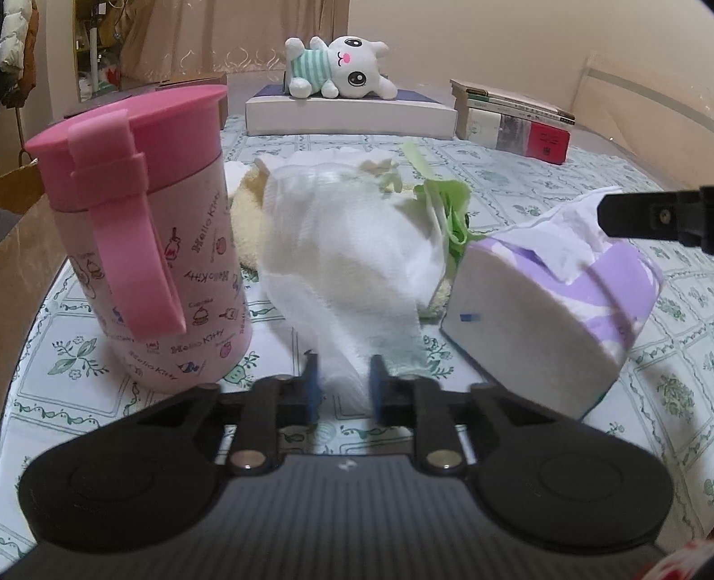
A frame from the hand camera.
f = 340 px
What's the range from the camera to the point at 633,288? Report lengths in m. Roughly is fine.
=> Roughly 0.13m
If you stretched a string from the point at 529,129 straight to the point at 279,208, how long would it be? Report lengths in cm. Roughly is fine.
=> Roughly 57cm
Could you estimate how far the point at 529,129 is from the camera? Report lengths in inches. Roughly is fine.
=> Roughly 21in
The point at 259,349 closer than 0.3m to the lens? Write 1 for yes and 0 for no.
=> 1
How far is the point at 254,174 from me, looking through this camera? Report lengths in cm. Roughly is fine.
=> Roughly 26cm
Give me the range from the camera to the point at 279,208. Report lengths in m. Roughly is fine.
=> Roughly 0.19m
